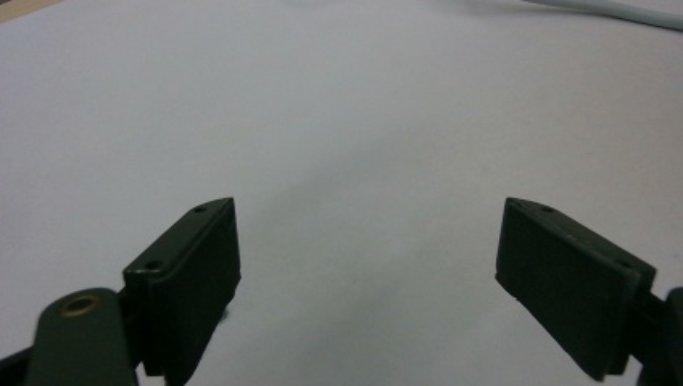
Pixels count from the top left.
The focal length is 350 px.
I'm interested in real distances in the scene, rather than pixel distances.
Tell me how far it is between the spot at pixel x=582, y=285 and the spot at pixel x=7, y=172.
about 298 millimetres

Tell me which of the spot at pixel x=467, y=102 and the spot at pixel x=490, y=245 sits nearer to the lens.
the spot at pixel x=490, y=245

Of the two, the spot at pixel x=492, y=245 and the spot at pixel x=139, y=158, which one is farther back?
the spot at pixel x=139, y=158

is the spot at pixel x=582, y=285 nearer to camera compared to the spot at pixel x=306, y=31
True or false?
true

